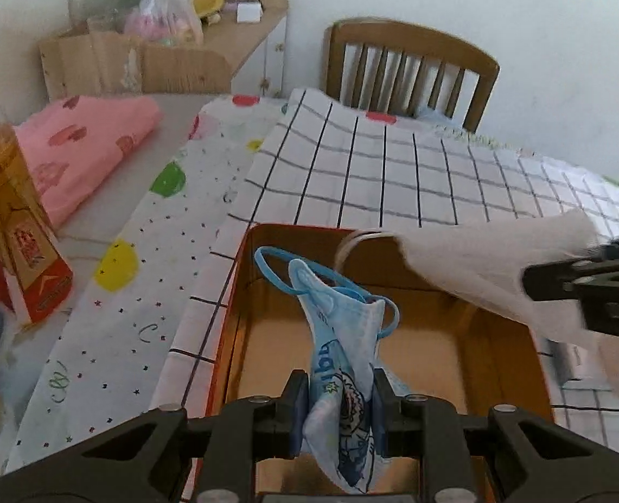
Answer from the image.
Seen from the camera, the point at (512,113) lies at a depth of 112 cm.
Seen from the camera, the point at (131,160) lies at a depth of 42 cm.
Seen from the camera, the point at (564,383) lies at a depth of 25 cm.
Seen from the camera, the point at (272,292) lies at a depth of 28 cm.
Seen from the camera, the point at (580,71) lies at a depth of 97 cm.
